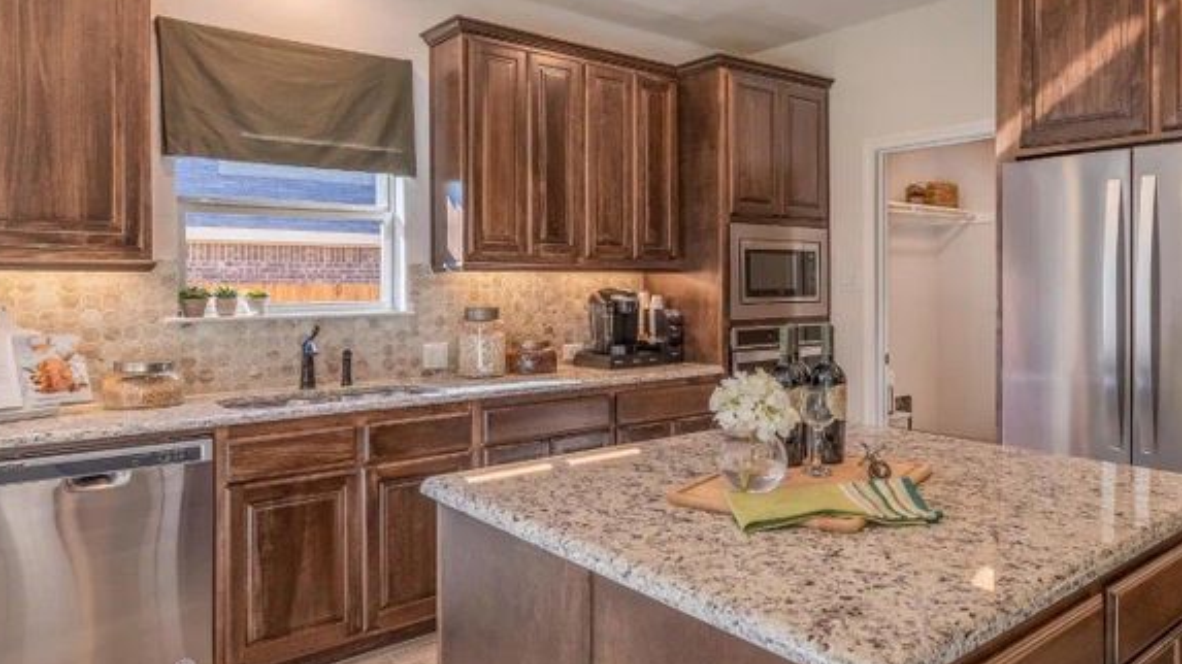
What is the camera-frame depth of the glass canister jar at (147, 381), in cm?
297.3
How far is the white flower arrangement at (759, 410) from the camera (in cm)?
172.4
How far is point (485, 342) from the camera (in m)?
3.947
